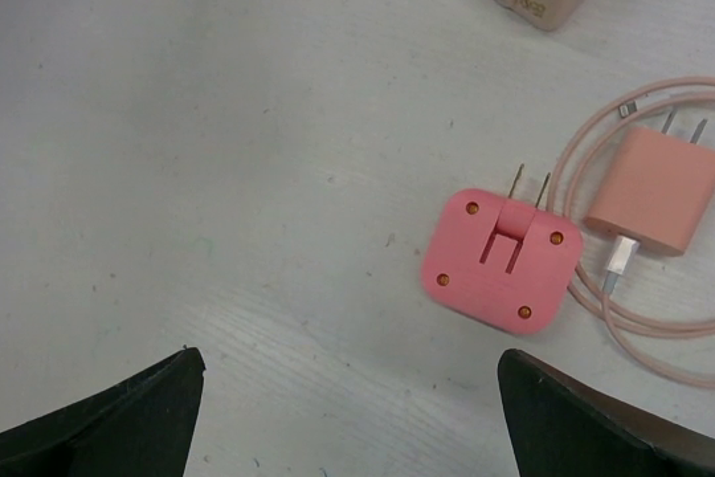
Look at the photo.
What about the pink plug, within 200 mm of the jaw tips?

Yep

